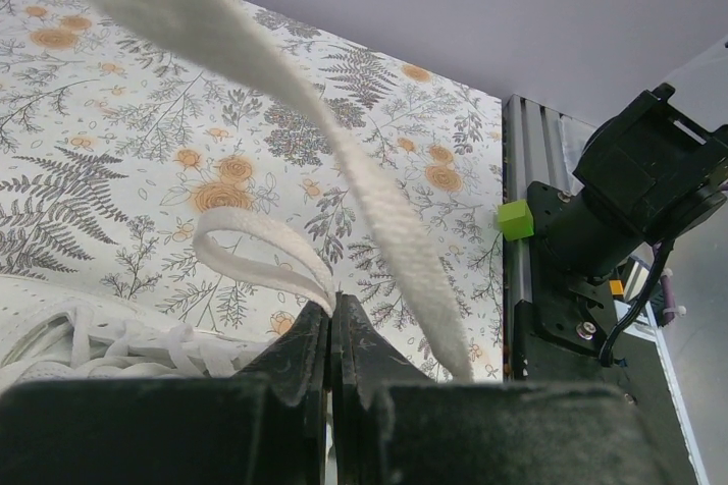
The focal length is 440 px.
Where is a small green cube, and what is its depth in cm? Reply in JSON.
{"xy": [513, 213], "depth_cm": 39.6}
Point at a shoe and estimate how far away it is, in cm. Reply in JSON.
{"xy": [5, 330], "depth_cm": 17.4}
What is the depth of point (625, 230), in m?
0.327
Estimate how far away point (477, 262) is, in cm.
37.2
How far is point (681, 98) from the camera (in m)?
0.276
